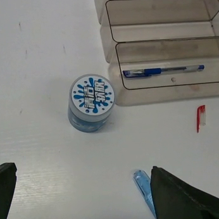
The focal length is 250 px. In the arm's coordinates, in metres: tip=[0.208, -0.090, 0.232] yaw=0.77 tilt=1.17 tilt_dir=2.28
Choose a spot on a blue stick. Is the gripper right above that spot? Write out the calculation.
Blue stick: at (144, 188)
Going straight down, the gripper lands at: (66, 195)
Offset right in the image ≈ 0.114 m
Offset up in the image ≈ 0.012 m
Image right, in the arm's axes = (cos(yaw), sin(yaw)) = (cos(0.77), sin(0.77)) = (0.718, 0.696)
Image up, in the arm's axes = (-sin(yaw), cos(yaw)) = (-0.696, 0.718)
Move = offset right × image right + offset up × image up = 0.114 × (0.718, 0.696) + 0.012 × (-0.696, 0.718) = (0.073, 0.088) m
Goal = tip + move = (0.208, -0.090) + (0.073, 0.088) = (0.281, -0.002) m
Distance to move = √(0.073² + 0.088²) = 0.114 m
Lined up (within 0.02 m)? 0.114 ≥ 0.02, so no
